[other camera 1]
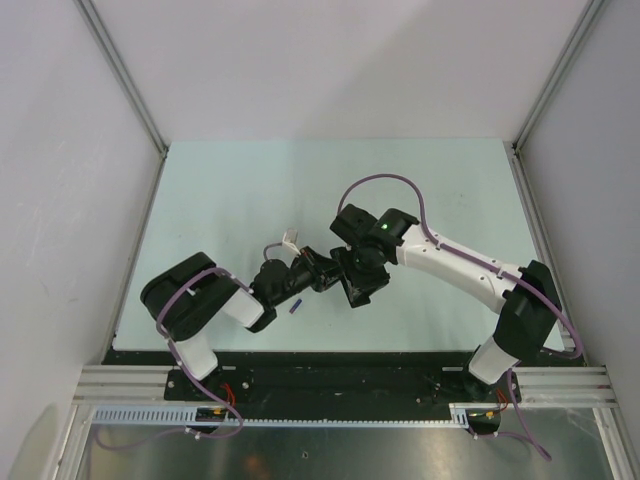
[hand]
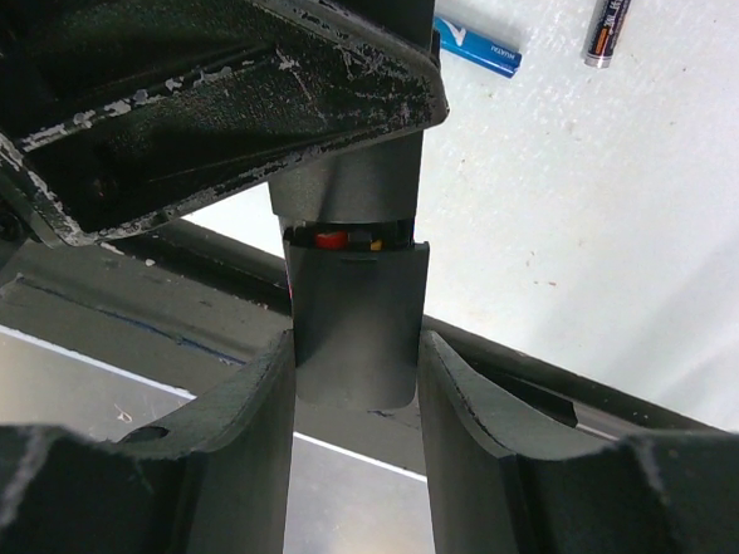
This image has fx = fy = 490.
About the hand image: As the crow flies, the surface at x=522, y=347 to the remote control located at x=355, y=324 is 20.6 centimeters.
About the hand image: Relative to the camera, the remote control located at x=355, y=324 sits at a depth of 13.5 centimeters.
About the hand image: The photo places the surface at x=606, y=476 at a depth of 3.9 centimeters.
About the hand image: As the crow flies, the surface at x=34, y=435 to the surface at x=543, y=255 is 26.3 centimeters.
